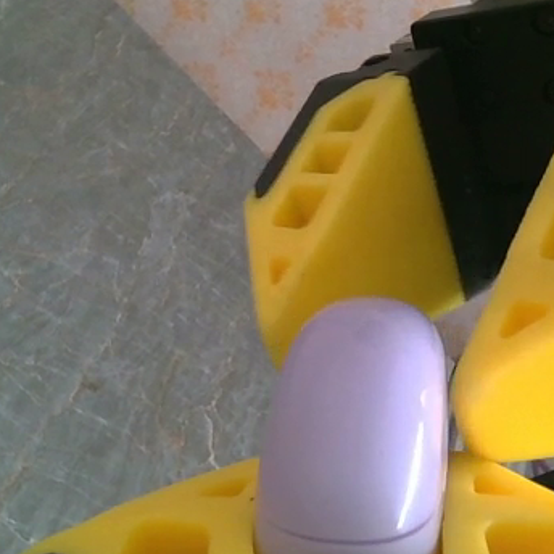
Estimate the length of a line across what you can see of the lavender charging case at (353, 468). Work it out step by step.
Real size ≈ 2.0 cm
Edge pixels: (260, 468), (445, 468)
Size in pixels = 445 - 260 = 185 px
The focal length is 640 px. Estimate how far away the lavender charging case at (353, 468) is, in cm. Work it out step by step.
Distance = focal length · real size / size in pixels = 640 · 2.0 / 185 = 6.9 cm
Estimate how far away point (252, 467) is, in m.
0.083
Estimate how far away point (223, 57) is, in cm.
72.8
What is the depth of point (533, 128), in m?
0.143
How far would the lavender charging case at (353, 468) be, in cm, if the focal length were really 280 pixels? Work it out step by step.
Distance = focal length · real size / size in pixels = 280 · 2.0 / 185 = 3.0 cm
